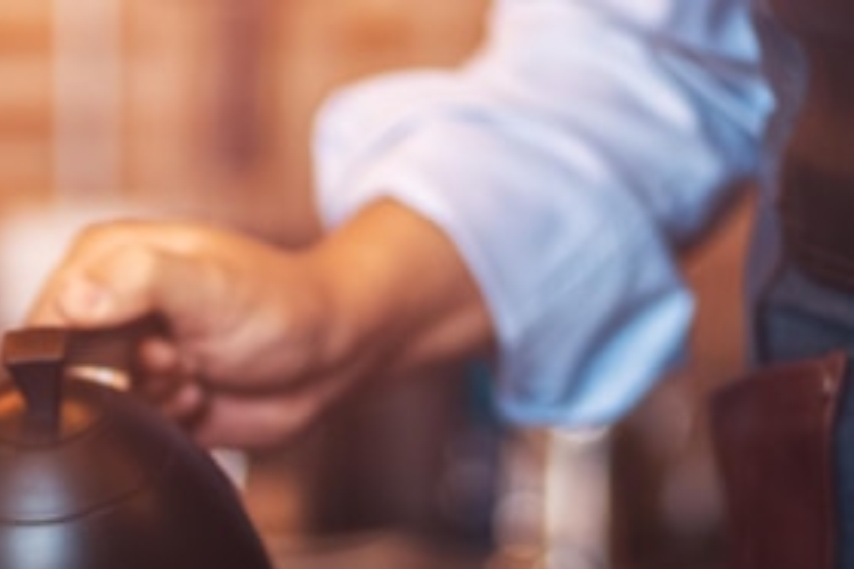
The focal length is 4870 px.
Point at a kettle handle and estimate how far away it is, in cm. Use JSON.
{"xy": [71, 359], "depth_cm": 168.0}
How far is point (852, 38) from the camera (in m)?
1.798
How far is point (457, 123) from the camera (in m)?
1.998
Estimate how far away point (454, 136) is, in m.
1.988
